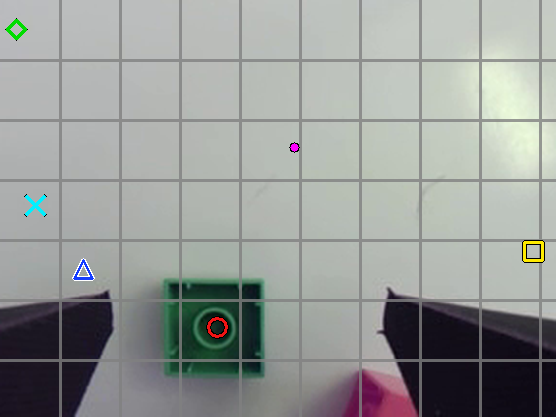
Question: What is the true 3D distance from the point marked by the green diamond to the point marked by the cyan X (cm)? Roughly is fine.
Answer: 8

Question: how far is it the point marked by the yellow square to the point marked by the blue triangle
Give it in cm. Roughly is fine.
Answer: 18

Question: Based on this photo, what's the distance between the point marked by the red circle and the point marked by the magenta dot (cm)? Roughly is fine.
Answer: 7

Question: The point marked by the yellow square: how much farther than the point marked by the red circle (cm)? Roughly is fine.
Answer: 3

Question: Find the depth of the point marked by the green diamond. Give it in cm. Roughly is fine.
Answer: 16

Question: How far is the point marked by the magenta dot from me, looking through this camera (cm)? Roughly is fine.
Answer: 16

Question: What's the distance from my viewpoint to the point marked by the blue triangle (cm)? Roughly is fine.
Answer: 15

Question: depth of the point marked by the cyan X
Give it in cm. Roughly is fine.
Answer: 15

